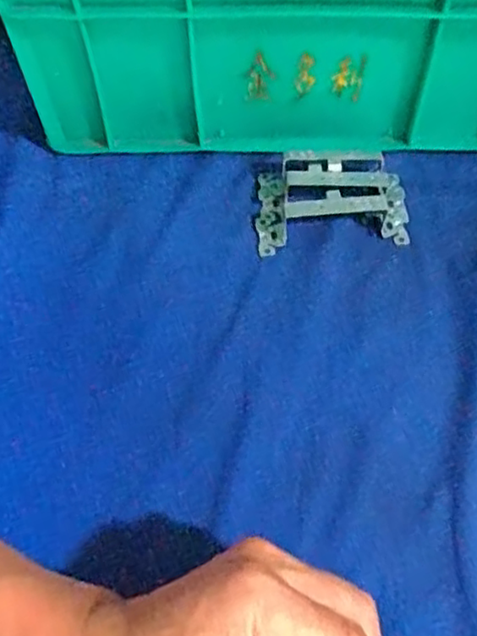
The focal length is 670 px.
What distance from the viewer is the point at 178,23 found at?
0.413m

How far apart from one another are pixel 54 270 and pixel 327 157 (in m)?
0.204

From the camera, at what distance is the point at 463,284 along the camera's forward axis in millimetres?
442

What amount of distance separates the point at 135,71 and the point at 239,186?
4.20 inches

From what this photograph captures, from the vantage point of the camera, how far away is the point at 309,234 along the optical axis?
46.7cm

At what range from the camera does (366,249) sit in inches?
18.10

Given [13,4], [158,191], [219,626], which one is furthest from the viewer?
[158,191]

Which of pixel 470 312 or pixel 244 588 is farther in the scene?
pixel 470 312

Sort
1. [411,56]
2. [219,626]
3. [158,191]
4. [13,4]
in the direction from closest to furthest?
1. [219,626]
2. [13,4]
3. [411,56]
4. [158,191]

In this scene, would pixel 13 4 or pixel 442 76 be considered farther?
pixel 442 76

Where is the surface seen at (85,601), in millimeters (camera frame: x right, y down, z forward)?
(-66, 123, 303)

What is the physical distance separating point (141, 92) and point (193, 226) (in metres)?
0.103

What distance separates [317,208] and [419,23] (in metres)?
0.136

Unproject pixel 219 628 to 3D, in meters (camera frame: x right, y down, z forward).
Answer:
(-0.007, 0.117, 0.261)

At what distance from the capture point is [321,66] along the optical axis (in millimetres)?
447

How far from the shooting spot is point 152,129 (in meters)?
0.503

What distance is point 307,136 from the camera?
501 mm

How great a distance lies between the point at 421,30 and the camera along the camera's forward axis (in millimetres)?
419

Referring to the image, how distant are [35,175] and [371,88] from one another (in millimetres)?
252

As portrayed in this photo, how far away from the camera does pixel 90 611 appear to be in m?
0.300

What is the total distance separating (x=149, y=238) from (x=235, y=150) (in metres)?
0.103

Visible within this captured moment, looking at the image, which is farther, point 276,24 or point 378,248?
point 378,248

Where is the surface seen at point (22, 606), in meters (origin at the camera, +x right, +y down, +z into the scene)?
(-0.090, 0.121, 0.296)
